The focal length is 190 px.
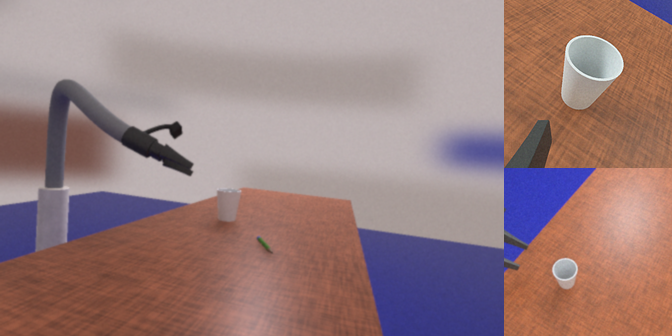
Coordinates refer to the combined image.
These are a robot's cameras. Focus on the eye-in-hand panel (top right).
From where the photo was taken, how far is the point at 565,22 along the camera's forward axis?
37.0 cm

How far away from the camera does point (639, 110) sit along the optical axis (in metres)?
0.297

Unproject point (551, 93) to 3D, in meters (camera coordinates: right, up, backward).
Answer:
(-0.050, -0.012, -0.271)

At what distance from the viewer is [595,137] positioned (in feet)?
0.826

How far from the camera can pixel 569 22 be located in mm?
373

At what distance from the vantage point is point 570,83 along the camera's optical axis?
0.722ft

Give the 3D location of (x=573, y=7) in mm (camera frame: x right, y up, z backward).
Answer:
(-34, 170, -407)

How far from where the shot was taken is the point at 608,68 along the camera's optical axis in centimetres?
24.8

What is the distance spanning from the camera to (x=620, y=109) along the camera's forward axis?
28.8 cm

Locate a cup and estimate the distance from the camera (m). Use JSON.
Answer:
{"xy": [591, 64], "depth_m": 0.265}

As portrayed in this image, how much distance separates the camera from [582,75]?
0.637ft

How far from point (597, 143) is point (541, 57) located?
15.6 centimetres
